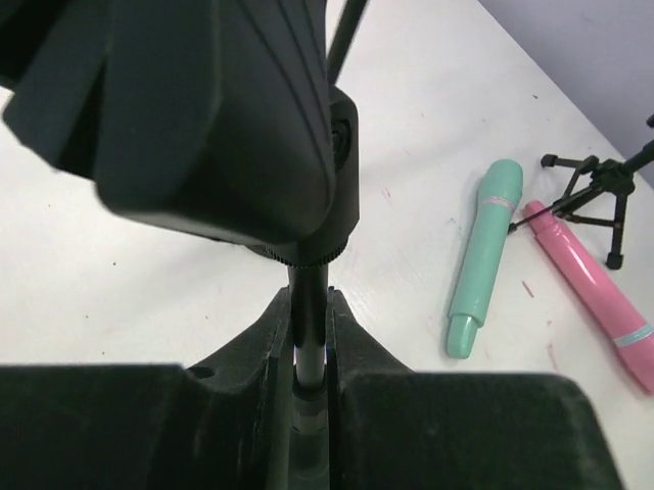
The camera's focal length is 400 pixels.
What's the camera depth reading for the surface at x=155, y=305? About 313 millimetres.
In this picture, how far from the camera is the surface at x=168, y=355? It's 300 millimetres away.
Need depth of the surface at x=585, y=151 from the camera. That's 560 millimetres.
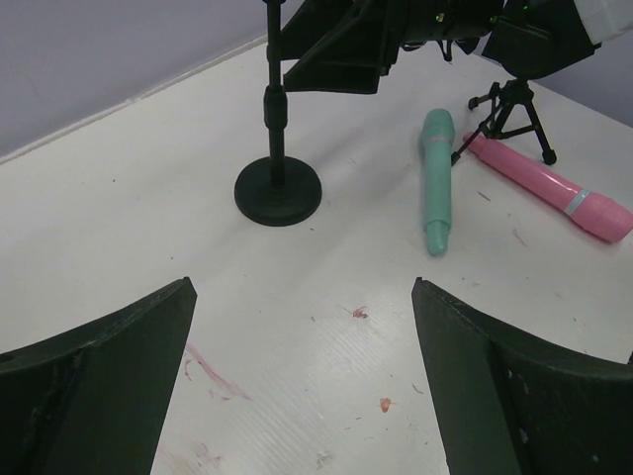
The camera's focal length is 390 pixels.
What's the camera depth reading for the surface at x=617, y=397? About 49 millimetres.
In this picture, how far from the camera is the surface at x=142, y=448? It's 107 millimetres away.
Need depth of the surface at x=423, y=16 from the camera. That's 317 millimetres.
